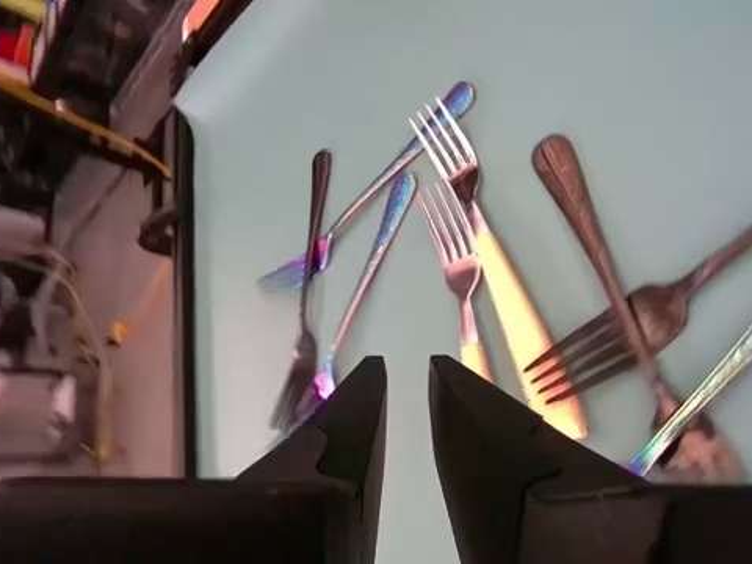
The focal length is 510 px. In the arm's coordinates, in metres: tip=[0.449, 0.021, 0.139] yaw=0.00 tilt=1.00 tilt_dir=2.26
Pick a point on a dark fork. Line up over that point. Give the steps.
Dark fork: at (594, 354)
Going straight down, the gripper lands at: (633, 420)
Gap right in the image ≈ -0.009 m
Gap up in the image ≈ 0.027 m
Image right, in the arm's axes = (cos(yaw), sin(yaw)) = (cos(0.00), sin(0.00)) = (1.000, 0.000)
Image up, in the arm's axes = (-sin(yaw), cos(yaw)) = (0.000, 1.000)
Move = gap right · image right + gap up · image up = -0.009 · (1.000, 0.000) + 0.027 · (0.000, 1.000) = (-0.009, 0.027) m
Goal = tip + move = (0.449, 0.021) + (-0.009, 0.027) = (0.440, 0.048) m
Length of the move = √((-0.009)² + 0.027²) = 0.028 m
Lined up already (within 0.02 m)? 0.028 ≥ 0.02, so no
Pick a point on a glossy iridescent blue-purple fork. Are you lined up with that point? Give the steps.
Glossy iridescent blue-purple fork: at (284, 279)
Going straight down, the gripper lands at: (633, 420)
Gap right in the image ≈ -0.226 m
Gap up in the image ≈ 0.121 m
Image right, in the arm's axes = (cos(yaw), sin(yaw)) = (cos(0.00), sin(0.00)) = (1.000, 0.000)
Image up, in the arm's axes = (-sin(yaw), cos(yaw)) = (0.000, 1.000)
Move = gap right · image right + gap up · image up = -0.226 · (1.000, 0.000) + 0.121 · (0.000, 1.000) = (-0.226, 0.121) m
Goal = tip + move = (0.449, 0.021) + (-0.226, 0.121) = (0.223, 0.142) m
Length of the move = √((-0.226)² + 0.121²) = 0.256 m
Lined up (within 0.02 m)? 0.256 ≥ 0.02, so no
